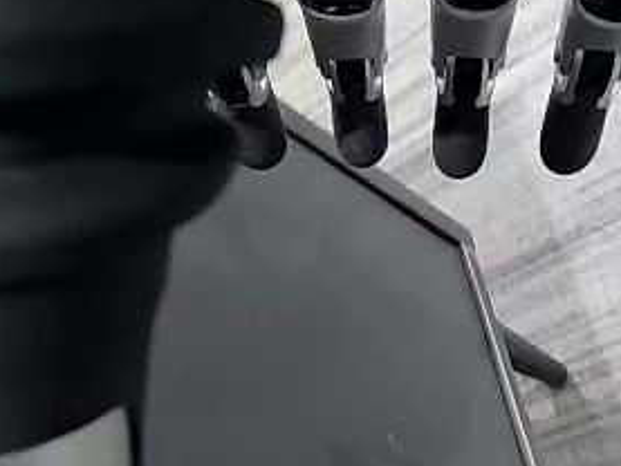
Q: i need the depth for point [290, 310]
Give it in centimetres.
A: 25.1 centimetres from the camera.
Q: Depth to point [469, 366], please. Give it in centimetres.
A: About 34.9 centimetres from the camera.
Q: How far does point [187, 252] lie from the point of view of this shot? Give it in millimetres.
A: Approximately 222 millimetres.
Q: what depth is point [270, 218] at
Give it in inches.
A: Maybe 10.7 inches.
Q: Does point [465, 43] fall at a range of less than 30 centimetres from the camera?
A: Yes
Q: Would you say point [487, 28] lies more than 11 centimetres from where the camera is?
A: Yes
